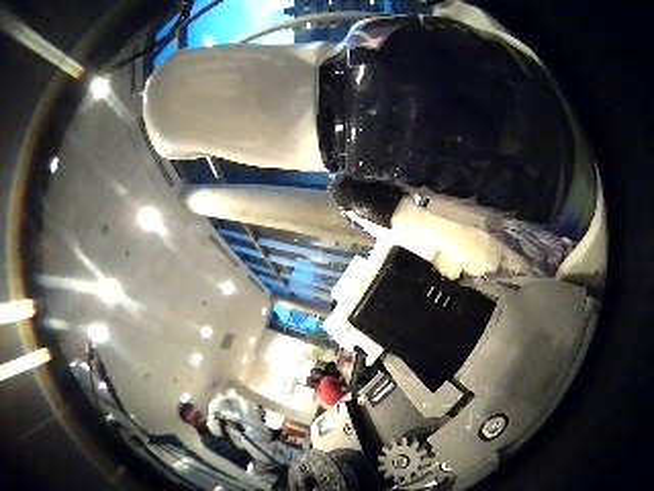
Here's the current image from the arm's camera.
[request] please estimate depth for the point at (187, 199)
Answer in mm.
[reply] 2188 mm.
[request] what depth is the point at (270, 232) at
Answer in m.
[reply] 3.690 m.
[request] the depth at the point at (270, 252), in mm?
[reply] 4304 mm.
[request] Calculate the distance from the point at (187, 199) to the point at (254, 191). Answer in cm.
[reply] 164.1 cm.
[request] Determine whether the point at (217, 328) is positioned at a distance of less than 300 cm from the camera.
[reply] No.
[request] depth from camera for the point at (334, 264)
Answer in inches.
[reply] 158.0 in.
